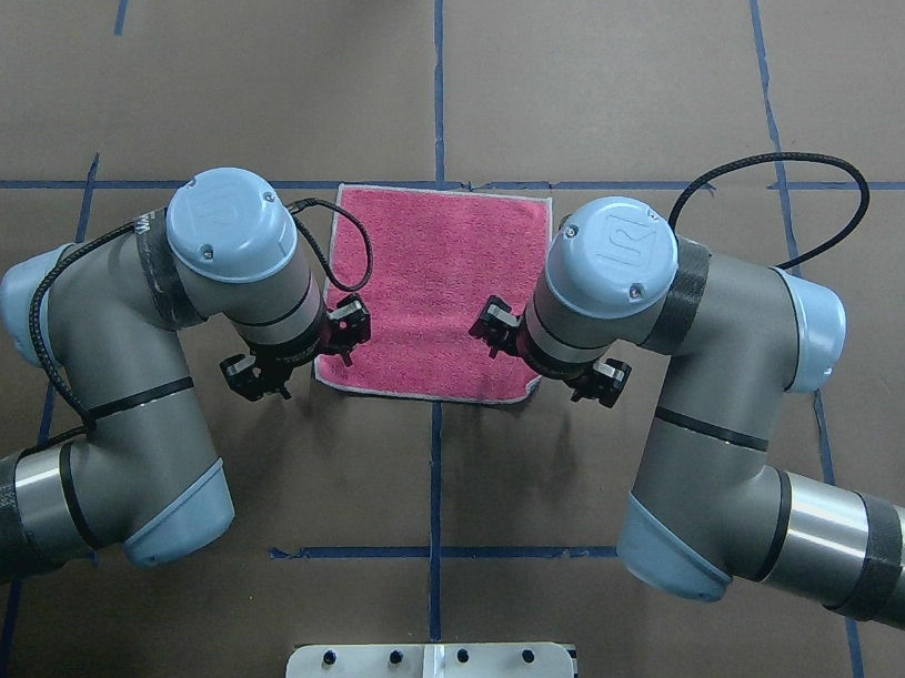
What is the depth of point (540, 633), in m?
0.731
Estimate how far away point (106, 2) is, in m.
0.983
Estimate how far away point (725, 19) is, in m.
0.981
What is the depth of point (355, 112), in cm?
93.3
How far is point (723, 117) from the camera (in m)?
0.933
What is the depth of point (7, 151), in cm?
90.4
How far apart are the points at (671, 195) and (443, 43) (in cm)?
33.8
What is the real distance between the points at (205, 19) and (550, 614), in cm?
79.8
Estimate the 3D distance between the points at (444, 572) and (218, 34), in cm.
69.1
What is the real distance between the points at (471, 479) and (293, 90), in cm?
50.6
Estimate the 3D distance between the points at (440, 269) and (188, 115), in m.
0.362
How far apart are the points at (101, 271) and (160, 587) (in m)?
0.383
